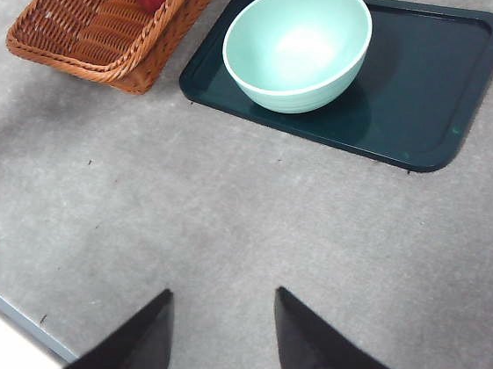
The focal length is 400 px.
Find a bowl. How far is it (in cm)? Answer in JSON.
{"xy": [294, 49], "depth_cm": 38.1}
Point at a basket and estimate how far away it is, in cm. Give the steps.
Position in the image: (103, 39)
Edges: (7, 45), (177, 45)
Span in pixels = 177 − 7 = 170 px
Physical span ≈ 18.6 cm
Depth = focal length × physical span ÷ span in pixels = 400 × 18.6 ÷ 170 = 43.8 cm
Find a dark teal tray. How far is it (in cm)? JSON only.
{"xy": [405, 112], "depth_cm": 32.8}
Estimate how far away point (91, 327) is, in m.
0.331
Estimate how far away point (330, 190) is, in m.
0.323
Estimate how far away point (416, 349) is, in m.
0.259
